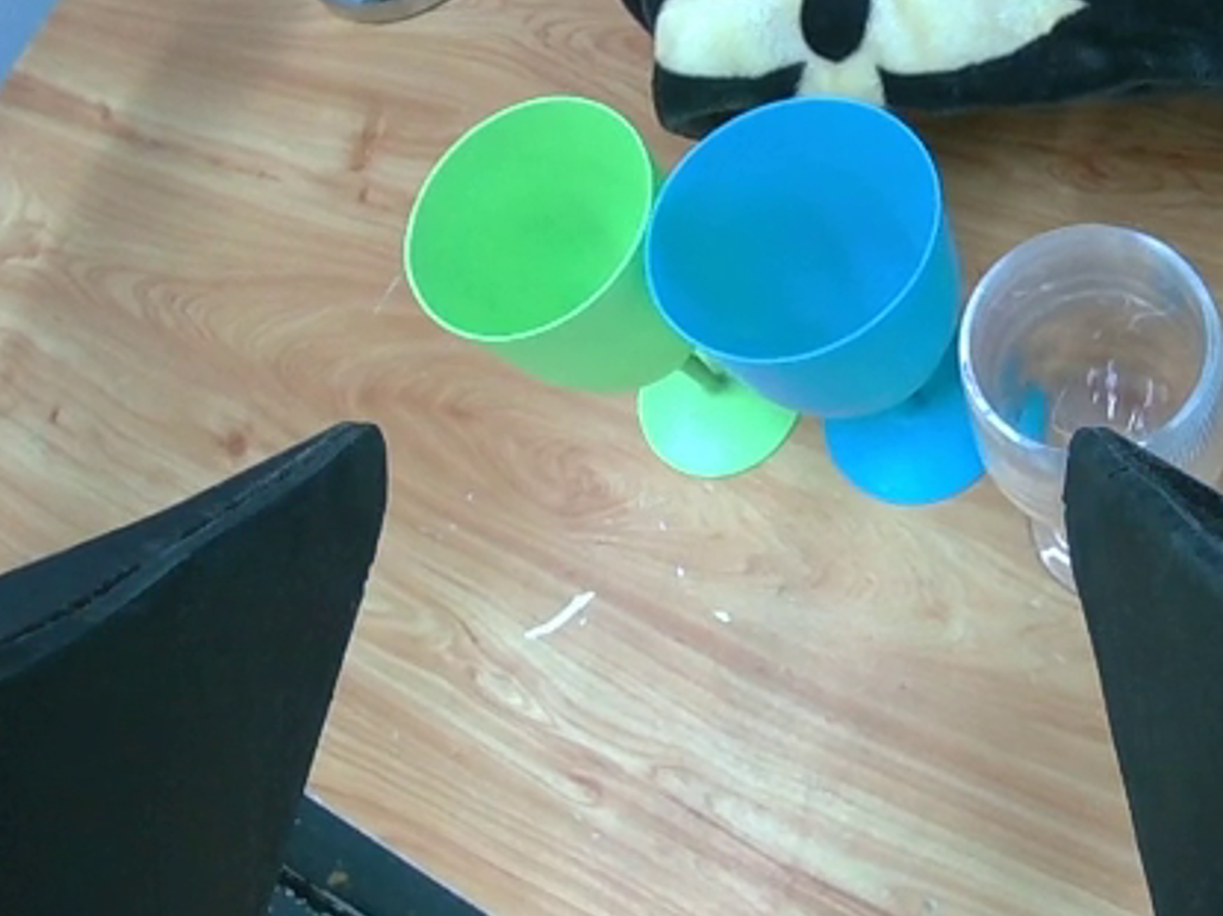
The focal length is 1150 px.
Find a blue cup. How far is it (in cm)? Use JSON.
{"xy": [800, 242], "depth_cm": 37.5}
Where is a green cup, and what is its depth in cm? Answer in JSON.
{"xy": [526, 234], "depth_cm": 39.3}
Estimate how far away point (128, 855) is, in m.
0.090
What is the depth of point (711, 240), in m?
0.348
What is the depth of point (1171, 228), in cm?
45.5
